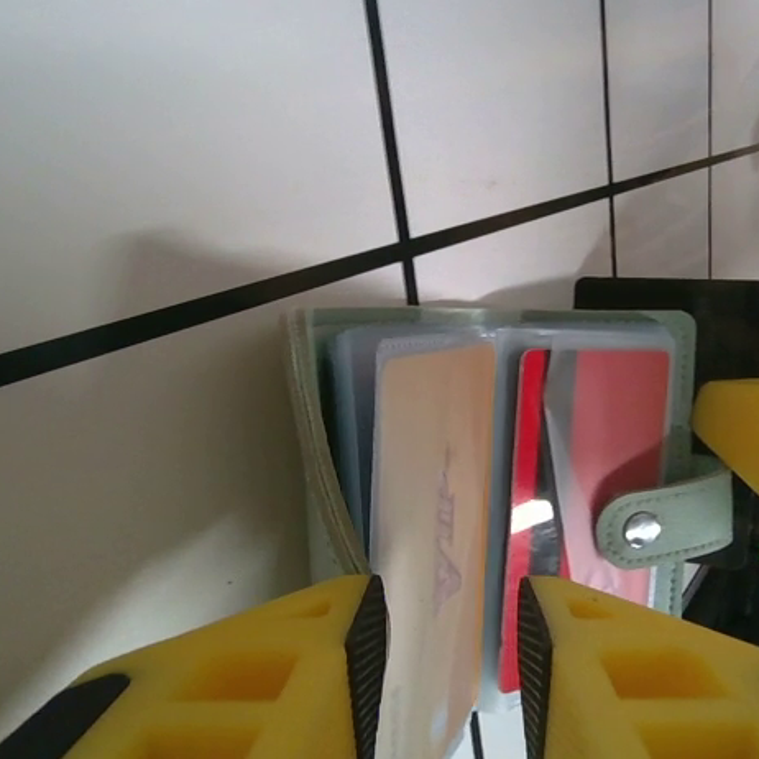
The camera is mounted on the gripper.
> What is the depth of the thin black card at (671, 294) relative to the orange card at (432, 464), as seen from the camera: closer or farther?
farther
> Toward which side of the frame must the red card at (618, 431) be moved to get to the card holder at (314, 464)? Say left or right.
left
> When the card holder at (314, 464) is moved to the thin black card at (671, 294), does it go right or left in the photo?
right
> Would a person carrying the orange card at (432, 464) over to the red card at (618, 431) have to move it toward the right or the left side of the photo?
right
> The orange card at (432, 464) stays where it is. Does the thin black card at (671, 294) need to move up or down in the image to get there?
down
